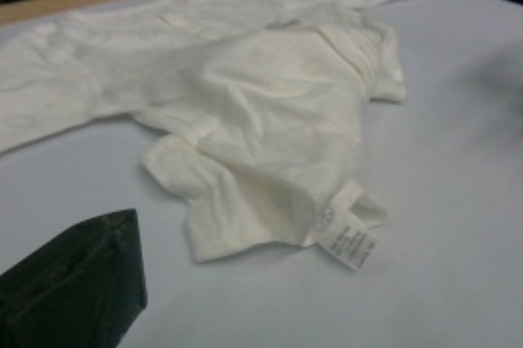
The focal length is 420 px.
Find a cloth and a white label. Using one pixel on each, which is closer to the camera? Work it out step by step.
Cloth: at (245, 67), depth ≈ 25.8 cm
White label: at (347, 238), depth ≈ 19.8 cm
Comparison: 19.8 < 25.8
Closer: white label
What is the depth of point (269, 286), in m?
0.187
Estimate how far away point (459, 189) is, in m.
0.248
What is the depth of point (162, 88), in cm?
26.6
